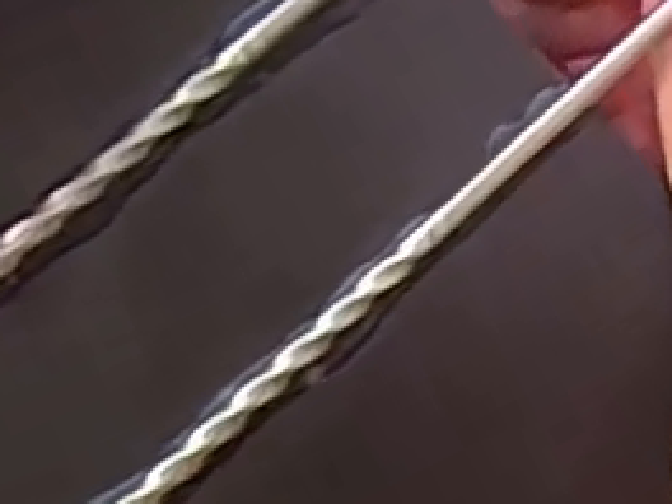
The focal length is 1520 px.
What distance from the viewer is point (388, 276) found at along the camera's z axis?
10.64 inches

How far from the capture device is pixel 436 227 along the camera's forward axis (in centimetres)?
27.2

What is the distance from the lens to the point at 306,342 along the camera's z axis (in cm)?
27.0

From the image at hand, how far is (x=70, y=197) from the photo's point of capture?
27.5 centimetres

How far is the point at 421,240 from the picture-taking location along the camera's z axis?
0.890 feet
